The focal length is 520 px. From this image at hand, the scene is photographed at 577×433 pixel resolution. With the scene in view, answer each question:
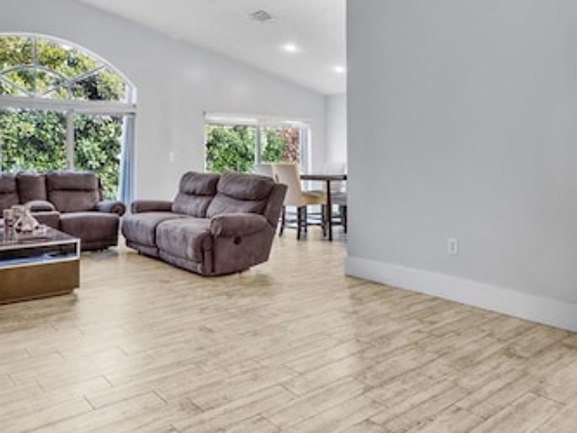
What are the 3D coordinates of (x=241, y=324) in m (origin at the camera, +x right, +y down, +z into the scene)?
(-0.30, 0.69, 3.50)

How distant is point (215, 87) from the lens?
8425 mm

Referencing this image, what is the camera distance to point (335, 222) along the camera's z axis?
25.8 ft

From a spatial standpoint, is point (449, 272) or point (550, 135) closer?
point (550, 135)

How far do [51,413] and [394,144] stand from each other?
3.10 meters

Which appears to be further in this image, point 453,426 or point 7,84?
point 7,84

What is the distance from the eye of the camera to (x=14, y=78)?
22.0 feet

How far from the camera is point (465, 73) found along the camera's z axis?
3723mm

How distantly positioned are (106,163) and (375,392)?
6131mm

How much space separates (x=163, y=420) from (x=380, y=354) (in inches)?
48.2

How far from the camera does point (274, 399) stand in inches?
96.1

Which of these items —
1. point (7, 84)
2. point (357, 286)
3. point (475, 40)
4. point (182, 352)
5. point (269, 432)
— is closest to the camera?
point (269, 432)

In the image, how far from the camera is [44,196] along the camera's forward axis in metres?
6.35

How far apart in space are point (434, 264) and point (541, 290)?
0.84 meters

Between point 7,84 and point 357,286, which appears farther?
point 7,84

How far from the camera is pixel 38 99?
6839 millimetres

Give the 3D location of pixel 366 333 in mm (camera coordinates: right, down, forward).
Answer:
(480, 702, 3267)

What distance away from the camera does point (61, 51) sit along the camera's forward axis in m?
7.02

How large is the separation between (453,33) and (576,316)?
2.12 metres

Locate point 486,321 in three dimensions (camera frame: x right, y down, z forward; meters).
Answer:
(1.31, 0.68, 3.50)

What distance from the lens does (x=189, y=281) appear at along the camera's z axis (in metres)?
4.70

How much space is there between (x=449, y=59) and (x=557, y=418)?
257cm

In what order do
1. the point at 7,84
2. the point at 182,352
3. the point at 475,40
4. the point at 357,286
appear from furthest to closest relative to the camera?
the point at 7,84, the point at 357,286, the point at 475,40, the point at 182,352
